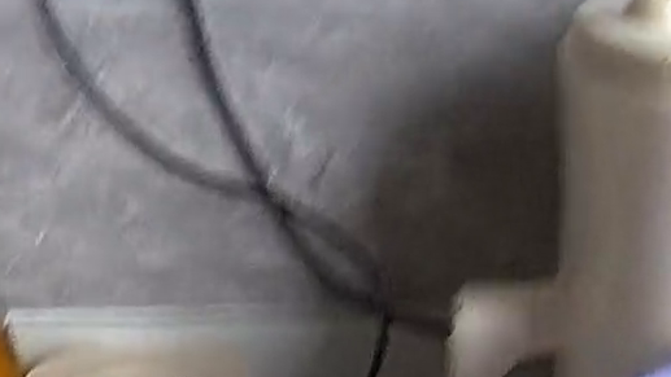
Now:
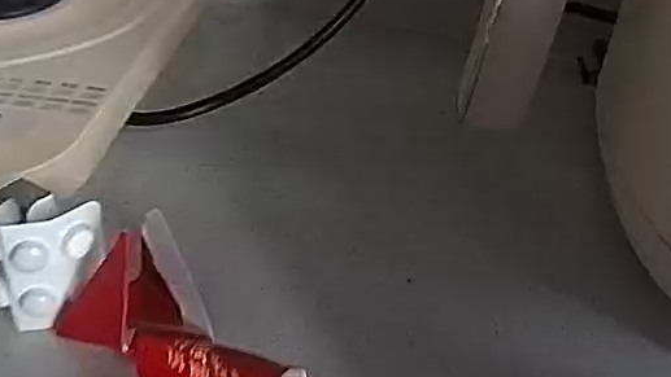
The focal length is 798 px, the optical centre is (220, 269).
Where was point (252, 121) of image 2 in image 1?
out of view
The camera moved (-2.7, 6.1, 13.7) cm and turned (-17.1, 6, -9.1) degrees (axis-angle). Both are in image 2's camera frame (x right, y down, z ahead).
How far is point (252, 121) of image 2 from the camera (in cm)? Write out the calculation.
In image 1: out of view, so can't triangulate
Estimated depth ≈ 32.2 cm
